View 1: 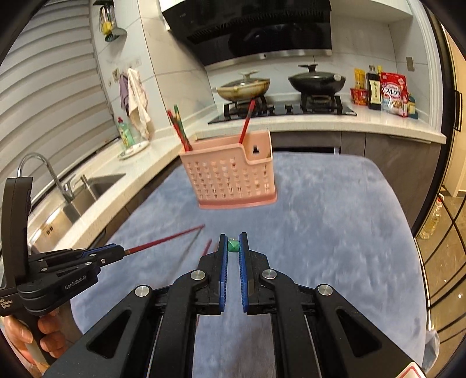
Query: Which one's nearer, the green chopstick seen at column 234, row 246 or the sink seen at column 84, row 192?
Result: green chopstick
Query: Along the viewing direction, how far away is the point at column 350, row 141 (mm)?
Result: 639
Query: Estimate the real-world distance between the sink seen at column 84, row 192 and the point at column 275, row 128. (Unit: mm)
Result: 977
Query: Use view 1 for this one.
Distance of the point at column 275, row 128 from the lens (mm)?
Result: 716
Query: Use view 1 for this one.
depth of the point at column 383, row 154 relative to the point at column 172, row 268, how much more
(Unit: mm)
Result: 289
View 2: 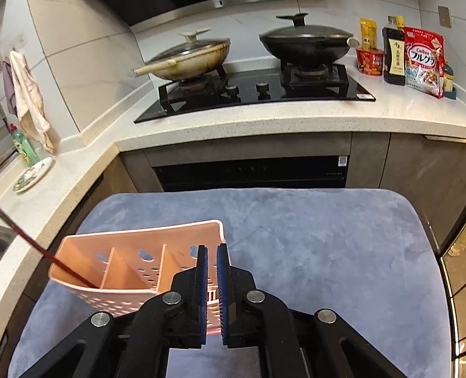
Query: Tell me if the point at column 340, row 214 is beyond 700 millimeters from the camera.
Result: no
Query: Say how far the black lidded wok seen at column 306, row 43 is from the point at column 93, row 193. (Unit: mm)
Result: 730
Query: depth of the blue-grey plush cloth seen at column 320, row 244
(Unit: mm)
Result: 323
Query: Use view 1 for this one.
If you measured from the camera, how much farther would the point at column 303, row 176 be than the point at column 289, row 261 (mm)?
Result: 181
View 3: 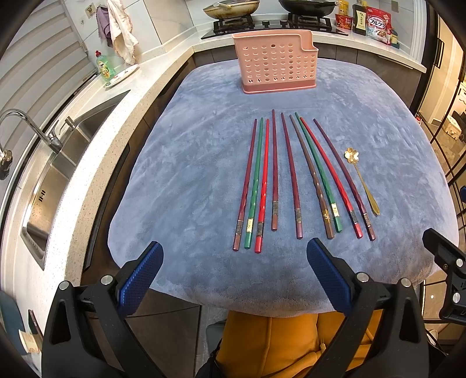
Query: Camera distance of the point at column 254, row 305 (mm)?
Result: 181
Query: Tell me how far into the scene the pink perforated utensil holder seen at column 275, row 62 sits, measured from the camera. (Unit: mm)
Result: 309
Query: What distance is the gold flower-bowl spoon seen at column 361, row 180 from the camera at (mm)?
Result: 229
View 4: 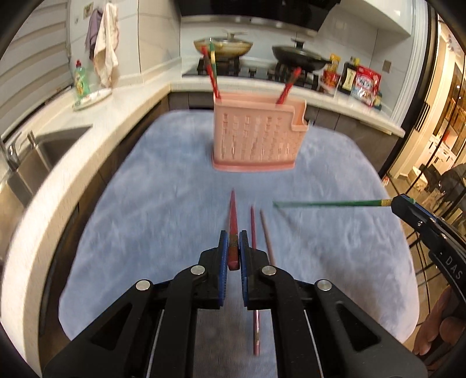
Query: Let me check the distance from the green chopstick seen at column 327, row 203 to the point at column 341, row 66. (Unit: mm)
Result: 1290
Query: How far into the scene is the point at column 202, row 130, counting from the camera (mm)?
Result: 469
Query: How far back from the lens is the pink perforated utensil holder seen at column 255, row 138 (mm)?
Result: 321
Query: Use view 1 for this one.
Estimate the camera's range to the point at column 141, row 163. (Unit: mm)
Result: 662
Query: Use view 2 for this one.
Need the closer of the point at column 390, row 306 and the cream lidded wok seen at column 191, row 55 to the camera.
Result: point at column 390, row 306
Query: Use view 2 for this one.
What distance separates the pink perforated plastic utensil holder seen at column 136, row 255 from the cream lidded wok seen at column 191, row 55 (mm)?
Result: 627
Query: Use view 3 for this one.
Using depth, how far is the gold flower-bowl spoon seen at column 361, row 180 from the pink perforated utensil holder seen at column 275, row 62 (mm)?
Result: 293
